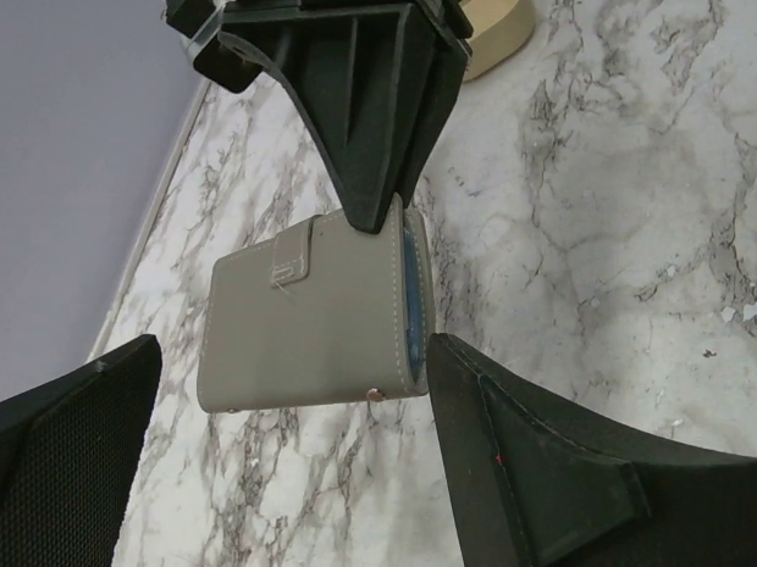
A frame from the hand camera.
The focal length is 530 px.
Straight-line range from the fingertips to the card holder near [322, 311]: 5.5 cm.
